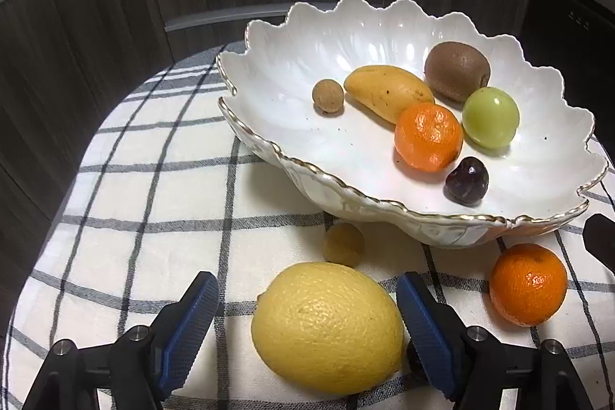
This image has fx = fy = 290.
The small yellowish fruit located at 345,243 and the mango differ in depth, and the closer of them is the small yellowish fruit.
As for the green fruit located at 491,117 and the bowl, the farther away is the bowl.
The camera depth at the checked cloth is 20cm.
The nearer to the camera, of the lemon and the kiwi, is the lemon.
The distance of the dark cherry located at 466,181 from the checked cloth located at 145,181 is about 22cm.
